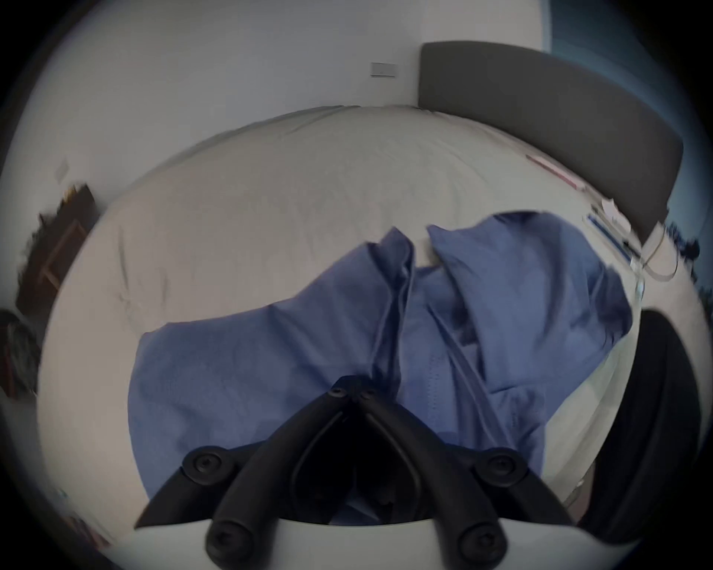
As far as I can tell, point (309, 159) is 30.7 cm from the camera.
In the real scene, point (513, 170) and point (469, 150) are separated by 11.5 cm, point to point.
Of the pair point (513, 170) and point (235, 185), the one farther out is point (513, 170).
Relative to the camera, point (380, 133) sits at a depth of 41.1 cm.
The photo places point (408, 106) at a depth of 86.3 cm.
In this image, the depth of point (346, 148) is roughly 33.8 cm.
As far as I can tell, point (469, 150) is 38.3 cm from the camera.
